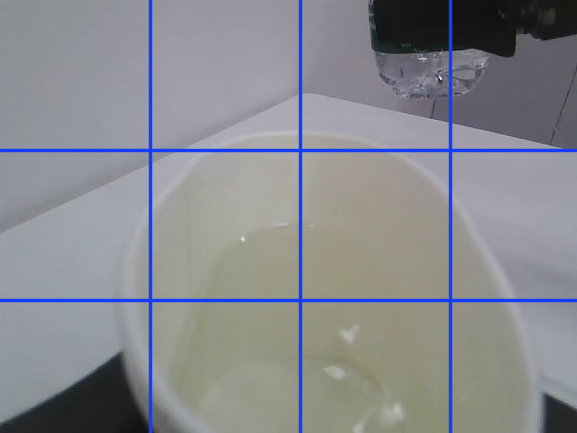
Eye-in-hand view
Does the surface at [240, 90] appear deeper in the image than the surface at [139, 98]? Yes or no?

yes

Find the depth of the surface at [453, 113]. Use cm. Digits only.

143.5

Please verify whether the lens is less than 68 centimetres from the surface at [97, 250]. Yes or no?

yes

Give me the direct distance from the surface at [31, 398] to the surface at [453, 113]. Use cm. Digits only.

141.1

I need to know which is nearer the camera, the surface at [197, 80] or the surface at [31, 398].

surface at [31, 398]

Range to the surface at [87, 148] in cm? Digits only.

44.7

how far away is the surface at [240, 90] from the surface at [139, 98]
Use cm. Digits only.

18.2

